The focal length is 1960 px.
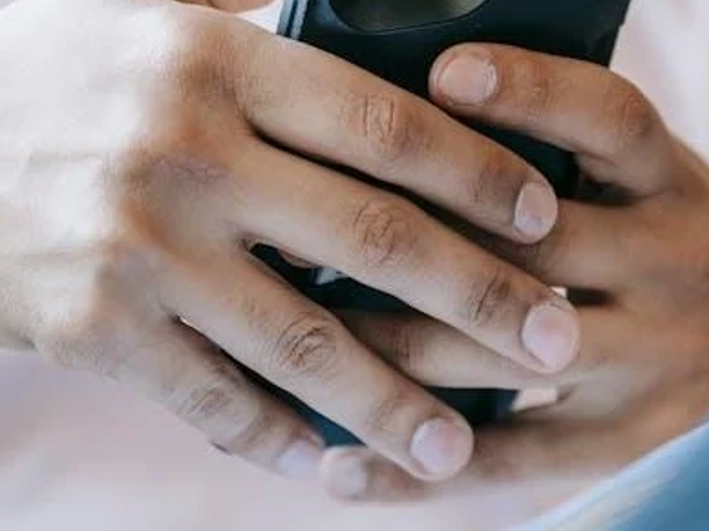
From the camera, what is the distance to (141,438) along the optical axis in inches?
29.6

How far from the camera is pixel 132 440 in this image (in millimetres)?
751

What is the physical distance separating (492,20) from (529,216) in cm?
6

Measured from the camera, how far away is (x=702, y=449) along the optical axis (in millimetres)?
363

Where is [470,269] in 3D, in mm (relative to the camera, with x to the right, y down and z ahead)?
(32, 1, 542)

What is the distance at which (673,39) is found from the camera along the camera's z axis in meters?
0.96

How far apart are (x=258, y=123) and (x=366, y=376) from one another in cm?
8

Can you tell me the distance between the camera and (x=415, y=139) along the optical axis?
518 mm

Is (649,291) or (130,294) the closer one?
(130,294)

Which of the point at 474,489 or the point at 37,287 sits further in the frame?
the point at 474,489

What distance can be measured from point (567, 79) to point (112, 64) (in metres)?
0.13

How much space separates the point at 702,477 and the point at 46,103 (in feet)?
0.84

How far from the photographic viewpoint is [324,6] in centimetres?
52

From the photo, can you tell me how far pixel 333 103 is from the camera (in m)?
0.51

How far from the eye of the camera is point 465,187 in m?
0.53

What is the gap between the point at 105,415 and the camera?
2.46 ft

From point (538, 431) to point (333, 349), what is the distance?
0.48ft

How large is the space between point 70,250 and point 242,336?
5 cm

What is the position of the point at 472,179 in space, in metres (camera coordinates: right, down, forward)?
(0.03, -0.02, 0.53)

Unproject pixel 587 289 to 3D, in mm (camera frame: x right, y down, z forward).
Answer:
(74, 7, 626)

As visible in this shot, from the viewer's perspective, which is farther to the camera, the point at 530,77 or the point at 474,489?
the point at 474,489
